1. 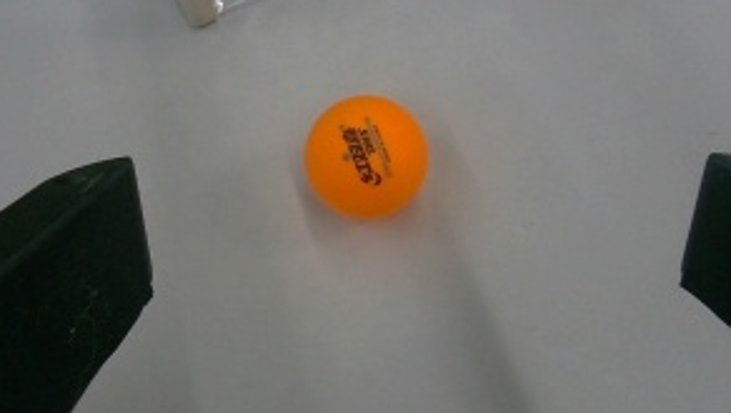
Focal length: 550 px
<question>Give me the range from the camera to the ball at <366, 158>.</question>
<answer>It's 15.8 centimetres away.</answer>
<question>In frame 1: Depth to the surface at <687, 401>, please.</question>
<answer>The camera is 16.3 centimetres from the surface at <687, 401>.</answer>
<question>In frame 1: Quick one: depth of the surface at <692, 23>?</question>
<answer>It's 21.3 centimetres away.</answer>
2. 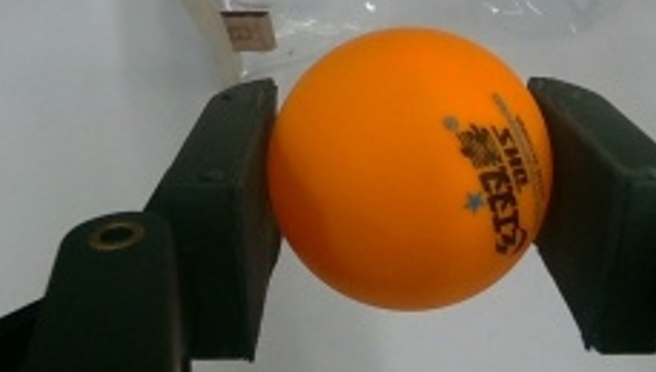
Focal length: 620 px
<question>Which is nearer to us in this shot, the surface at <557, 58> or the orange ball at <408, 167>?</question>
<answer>The orange ball at <408, 167> sits closer.</answer>
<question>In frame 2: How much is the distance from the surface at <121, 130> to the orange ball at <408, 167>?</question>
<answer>Roughly 22.1 centimetres.</answer>
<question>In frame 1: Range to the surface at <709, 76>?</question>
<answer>The camera is 20.4 centimetres from the surface at <709, 76>.</answer>
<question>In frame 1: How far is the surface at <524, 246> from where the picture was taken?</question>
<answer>It's 18.3 centimetres away.</answer>
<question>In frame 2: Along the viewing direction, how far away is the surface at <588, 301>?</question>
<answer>Depth: 8.4 centimetres.</answer>
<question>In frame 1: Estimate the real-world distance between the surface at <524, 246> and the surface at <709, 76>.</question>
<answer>Approximately 10.4 centimetres.</answer>
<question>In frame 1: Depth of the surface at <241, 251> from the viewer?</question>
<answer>The camera is 18.8 centimetres from the surface at <241, 251>.</answer>
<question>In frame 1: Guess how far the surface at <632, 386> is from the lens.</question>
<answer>Maybe 16.5 centimetres.</answer>
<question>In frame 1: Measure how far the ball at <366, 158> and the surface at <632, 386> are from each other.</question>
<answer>I'd say 10.6 centimetres.</answer>
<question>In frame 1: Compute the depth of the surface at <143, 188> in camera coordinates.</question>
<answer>Roughly 19.8 centimetres.</answer>
